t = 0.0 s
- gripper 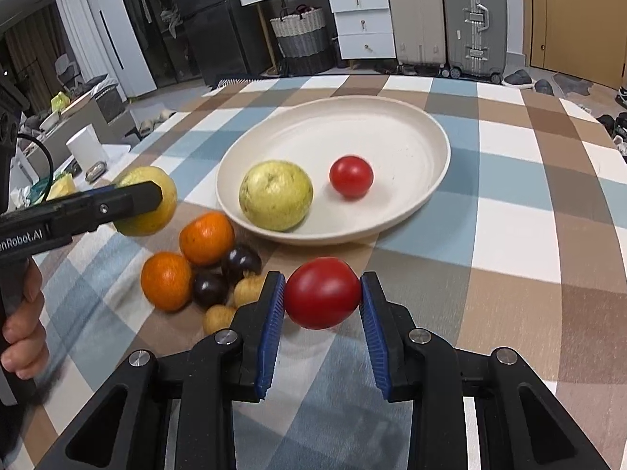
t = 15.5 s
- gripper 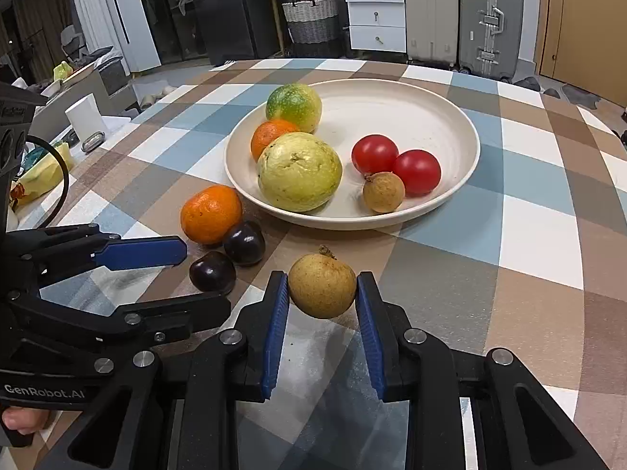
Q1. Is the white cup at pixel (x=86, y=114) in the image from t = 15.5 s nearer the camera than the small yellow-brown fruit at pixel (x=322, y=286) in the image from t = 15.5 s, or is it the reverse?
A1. It looks like the small yellow-brown fruit is nearer.

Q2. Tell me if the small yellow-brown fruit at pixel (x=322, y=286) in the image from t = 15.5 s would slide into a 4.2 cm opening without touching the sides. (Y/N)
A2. Y

